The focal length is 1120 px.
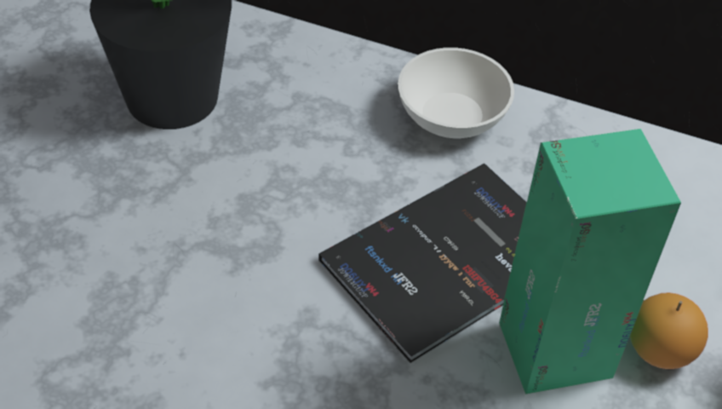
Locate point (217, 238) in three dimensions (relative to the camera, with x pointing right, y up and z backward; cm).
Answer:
(-12.2, -2.9, -95.1)

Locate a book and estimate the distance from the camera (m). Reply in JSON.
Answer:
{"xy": [433, 261], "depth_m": 0.931}

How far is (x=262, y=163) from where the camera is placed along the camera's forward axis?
1.010 metres

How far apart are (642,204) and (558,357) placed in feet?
0.546

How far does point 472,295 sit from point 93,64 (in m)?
0.447

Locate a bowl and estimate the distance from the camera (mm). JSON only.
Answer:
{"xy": [455, 92], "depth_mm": 1075}

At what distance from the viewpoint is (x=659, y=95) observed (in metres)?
1.417

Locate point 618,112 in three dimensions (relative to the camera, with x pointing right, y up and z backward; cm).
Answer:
(33.7, 12.1, -146.1)

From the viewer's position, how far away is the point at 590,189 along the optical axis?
2.360ft

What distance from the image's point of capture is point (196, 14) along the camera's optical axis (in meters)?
0.971

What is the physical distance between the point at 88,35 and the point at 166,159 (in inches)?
7.59

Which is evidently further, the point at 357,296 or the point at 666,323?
the point at 357,296

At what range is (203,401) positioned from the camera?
2.776ft

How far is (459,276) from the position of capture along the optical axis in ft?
3.024

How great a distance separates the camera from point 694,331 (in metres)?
0.846

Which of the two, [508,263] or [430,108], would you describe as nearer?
[508,263]

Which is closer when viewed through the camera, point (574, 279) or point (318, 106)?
point (574, 279)

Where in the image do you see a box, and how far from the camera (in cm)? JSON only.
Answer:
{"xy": [585, 257], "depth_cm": 73.9}

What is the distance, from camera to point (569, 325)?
0.799 m

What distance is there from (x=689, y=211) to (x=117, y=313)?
50.4 cm
